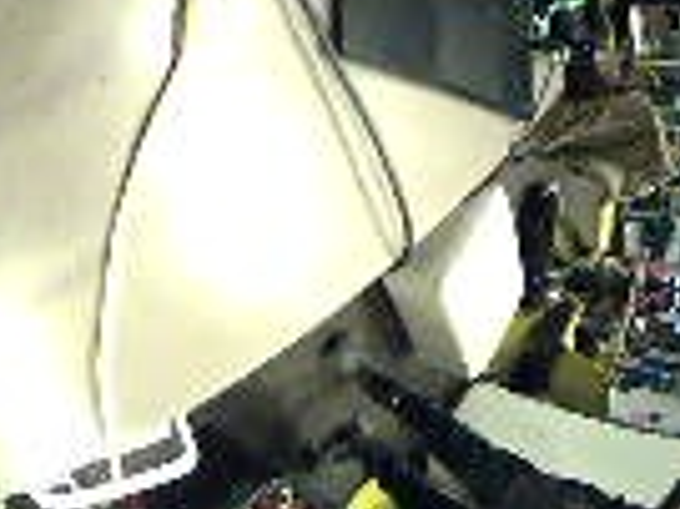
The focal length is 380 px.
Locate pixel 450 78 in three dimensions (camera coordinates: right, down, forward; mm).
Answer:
(100, -141, 299)

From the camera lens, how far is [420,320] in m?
1.352

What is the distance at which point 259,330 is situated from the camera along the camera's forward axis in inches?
9.05

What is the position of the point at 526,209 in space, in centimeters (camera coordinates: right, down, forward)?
(116.6, -22.1, 232.9)

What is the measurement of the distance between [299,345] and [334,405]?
1.259 feet

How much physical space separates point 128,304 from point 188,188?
0.065 meters

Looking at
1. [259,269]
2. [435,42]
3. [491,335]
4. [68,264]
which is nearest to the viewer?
[68,264]

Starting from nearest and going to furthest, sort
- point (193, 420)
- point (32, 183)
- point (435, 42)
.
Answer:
point (32, 183)
point (435, 42)
point (193, 420)

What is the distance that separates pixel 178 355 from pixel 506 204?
1.320 meters

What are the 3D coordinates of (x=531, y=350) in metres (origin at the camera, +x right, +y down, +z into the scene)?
(1.249, 0.665, 2.466)

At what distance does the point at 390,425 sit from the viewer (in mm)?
1759

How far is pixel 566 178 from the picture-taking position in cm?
288.2

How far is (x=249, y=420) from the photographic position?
119.4cm

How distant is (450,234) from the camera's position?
121.7cm

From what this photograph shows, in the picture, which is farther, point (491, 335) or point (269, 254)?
point (491, 335)

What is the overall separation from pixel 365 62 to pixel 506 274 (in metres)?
1.351

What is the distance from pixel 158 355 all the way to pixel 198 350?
2.3cm

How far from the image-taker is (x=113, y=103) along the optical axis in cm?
13.6

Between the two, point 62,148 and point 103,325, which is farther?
point 103,325

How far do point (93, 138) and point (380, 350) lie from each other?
1.521 meters

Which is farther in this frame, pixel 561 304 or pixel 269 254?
pixel 561 304

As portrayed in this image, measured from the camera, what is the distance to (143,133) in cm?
15.0

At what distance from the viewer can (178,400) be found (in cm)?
20.2
